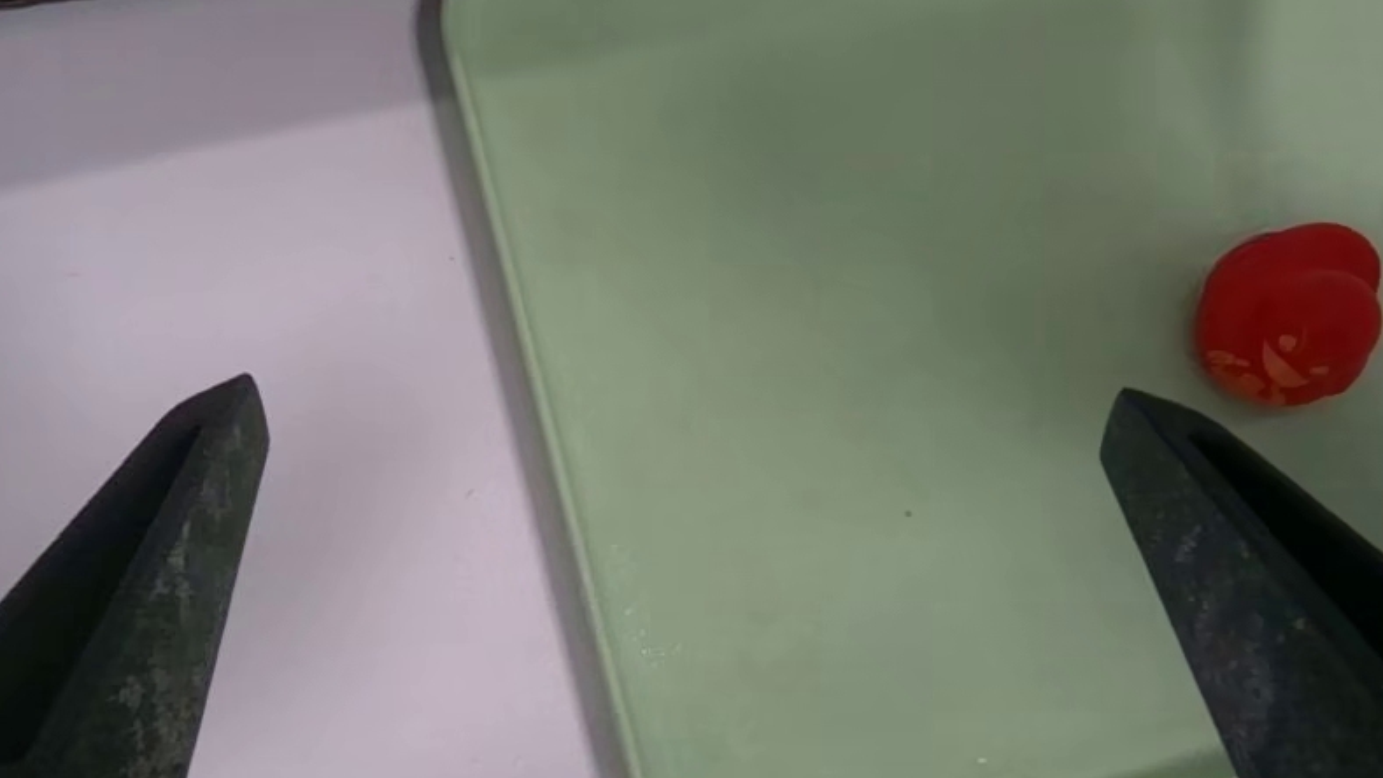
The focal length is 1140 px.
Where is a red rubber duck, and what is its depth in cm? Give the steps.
Position in the image: (1285, 312)
Edges: (1289, 228), (1289, 405)
Span in the image = 405 − 228 = 177 px
Real span ≈ 4.6 cm
Distance = focal length × real span ÷ span in the image = 1140 × 4.6 ÷ 177 = 29.6 cm
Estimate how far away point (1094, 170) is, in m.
0.315
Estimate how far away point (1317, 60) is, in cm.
32.6
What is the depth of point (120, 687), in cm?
8.3
